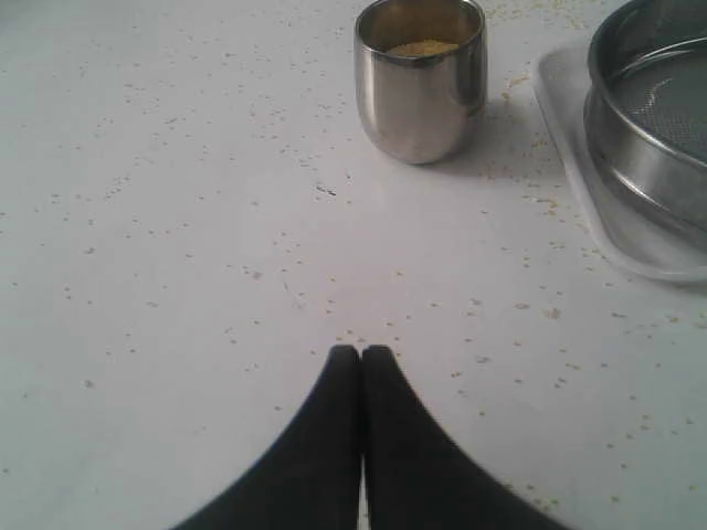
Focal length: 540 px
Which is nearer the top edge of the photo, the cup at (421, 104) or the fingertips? the cup at (421, 104)
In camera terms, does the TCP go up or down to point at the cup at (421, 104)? up
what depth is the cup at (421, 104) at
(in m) 0.274 meters
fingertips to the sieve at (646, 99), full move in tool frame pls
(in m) right 0.171 meters, up 0.036 meters and forward 0.230 meters
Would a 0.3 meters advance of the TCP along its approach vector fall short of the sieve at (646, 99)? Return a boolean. false
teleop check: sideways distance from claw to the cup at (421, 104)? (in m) right 0.033 meters
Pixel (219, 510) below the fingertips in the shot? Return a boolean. true
